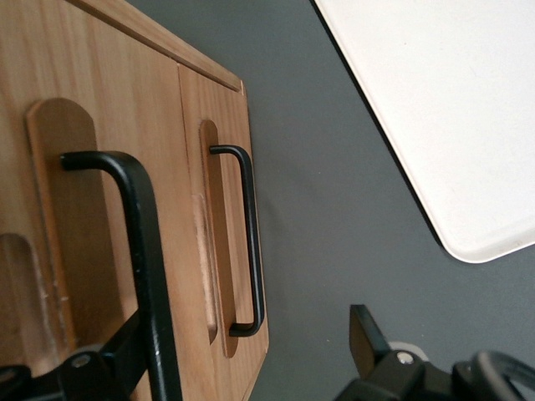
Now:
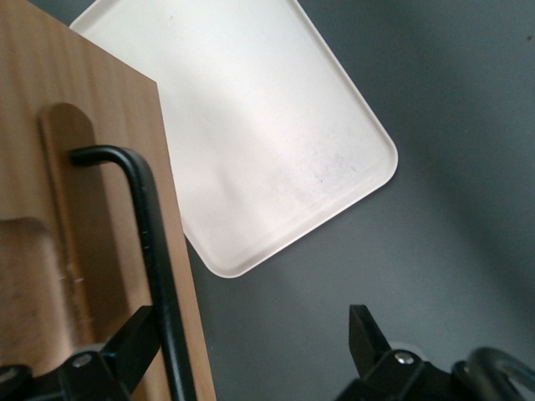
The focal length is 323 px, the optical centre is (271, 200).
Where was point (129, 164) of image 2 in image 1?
moved
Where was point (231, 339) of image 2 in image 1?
[447, 329]
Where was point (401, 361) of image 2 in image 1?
on the gripper
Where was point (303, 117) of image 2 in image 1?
out of view
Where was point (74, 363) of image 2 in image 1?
on the gripper
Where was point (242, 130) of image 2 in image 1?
[519, 89]
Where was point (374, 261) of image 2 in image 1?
out of view
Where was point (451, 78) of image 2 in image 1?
out of view
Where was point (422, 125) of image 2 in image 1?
out of view
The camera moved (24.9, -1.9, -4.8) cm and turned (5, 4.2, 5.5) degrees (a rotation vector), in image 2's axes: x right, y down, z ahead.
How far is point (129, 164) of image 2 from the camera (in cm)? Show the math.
Match in image 1: it moved, so can't triangulate
Depth ≈ 14.2 cm
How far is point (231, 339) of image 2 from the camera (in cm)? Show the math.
Match in image 1: (447, 329)
Lens distortion: small
Without the rotation = (447, 329) rotated by (-5, -4.2, -5.5) degrees = (436, 341)
Parallax in x = 436 - 231 = 205 px
Pixels from centre = 436 - 271 = 165 px
Depth = (focal length × move right - pixels from centre × move ahead) / parallax = (323 × 24.9 - 165 × (-4.8)) / 205 = (8042.7 - (-792)) / 205 = 8834.7 / 205 = 43.1 cm
